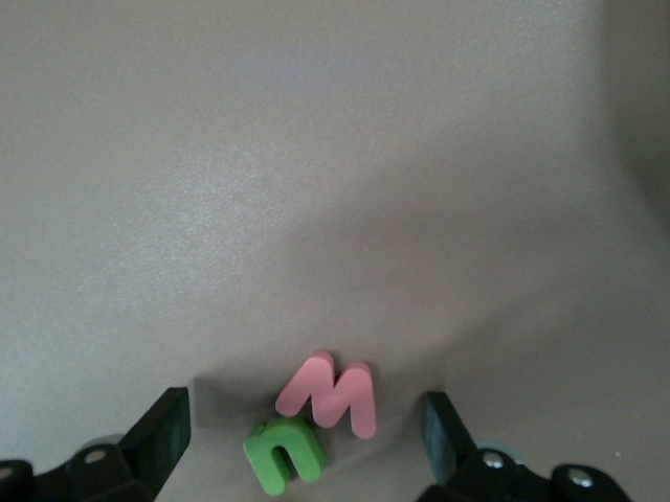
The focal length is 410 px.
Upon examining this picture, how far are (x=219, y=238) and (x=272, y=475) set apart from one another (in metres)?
0.088

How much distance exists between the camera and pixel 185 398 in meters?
0.146

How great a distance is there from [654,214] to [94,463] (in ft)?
0.593

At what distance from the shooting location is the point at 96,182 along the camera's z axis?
149 millimetres

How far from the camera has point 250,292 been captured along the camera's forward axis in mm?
147

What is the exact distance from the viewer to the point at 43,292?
0.510 ft

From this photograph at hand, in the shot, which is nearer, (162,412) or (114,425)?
(162,412)

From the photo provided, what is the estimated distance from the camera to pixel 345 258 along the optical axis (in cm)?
14.3

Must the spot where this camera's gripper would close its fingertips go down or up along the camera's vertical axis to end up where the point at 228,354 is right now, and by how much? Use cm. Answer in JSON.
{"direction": "up", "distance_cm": 2.2}

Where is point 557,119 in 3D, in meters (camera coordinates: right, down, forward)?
(0.072, -0.044, 0.132)

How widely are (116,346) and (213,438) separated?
5.1 centimetres

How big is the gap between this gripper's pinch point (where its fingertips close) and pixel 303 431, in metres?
0.020

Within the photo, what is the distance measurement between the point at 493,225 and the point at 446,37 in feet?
0.211

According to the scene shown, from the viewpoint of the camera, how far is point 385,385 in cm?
14.6

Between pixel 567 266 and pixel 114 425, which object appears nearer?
pixel 567 266

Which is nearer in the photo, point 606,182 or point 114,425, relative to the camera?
point 606,182

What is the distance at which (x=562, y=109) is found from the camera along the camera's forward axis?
5.16 inches

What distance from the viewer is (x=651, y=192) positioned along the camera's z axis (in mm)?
131

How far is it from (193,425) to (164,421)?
3.0 cm

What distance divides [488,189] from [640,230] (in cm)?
5.1

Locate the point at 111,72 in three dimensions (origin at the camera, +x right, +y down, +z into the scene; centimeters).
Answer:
(-8.2, -6.5, 14.5)

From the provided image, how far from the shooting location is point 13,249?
15.5cm

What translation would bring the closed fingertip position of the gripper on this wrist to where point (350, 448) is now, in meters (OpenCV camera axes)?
(0.015, 0.013, -0.014)

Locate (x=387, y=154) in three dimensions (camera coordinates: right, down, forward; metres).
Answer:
(0.017, -0.034, 0.138)

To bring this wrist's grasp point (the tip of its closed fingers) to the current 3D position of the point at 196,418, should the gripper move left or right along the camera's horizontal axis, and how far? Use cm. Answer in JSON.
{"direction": "left", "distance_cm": 4.3}
